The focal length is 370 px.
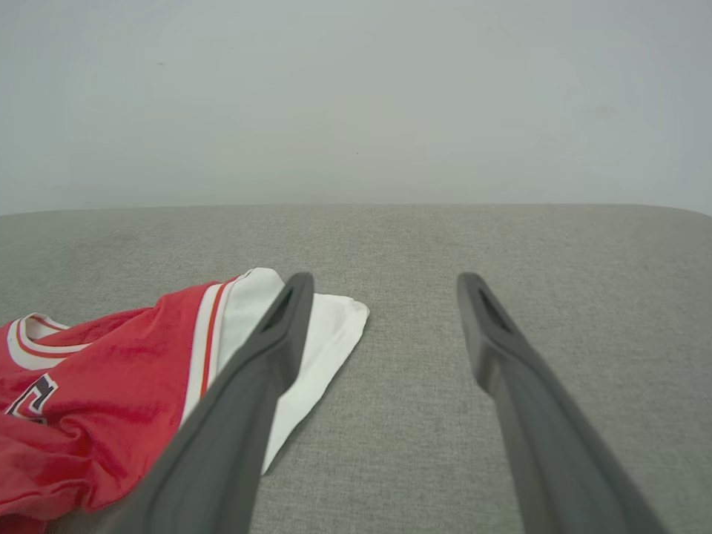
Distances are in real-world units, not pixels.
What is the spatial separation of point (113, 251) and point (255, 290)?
232 millimetres

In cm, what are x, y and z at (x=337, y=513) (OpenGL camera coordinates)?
(-1.0, -12.5, -18.3)

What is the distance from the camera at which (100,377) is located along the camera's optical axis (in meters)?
0.231

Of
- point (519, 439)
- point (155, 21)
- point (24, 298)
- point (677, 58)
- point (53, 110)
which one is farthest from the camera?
point (53, 110)

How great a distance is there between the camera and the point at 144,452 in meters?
0.213

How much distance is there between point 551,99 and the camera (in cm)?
48.5

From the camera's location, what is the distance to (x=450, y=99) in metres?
0.508

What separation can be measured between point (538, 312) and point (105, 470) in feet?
0.977

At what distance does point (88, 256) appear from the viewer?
1.310ft

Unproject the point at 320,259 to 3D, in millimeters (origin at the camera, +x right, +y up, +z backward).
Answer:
(-33, 7, -348)

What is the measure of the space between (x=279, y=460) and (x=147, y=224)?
1.212 feet

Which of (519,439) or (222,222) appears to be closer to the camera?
(519,439)

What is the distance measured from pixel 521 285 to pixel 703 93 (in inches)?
17.79

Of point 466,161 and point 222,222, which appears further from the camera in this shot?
point 466,161

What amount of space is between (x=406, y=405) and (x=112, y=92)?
2.171 ft

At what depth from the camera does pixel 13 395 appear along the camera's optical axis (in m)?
0.232

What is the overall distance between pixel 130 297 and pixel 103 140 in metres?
0.460

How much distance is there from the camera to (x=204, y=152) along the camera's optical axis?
62.0 cm

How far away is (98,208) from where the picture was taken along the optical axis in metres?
0.729

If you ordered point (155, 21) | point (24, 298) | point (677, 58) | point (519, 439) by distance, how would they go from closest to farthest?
point (519, 439)
point (24, 298)
point (677, 58)
point (155, 21)

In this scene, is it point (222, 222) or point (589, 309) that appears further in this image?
point (222, 222)

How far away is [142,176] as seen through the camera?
26.35 inches

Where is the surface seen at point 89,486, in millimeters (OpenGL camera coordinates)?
(-137, -113, -188)
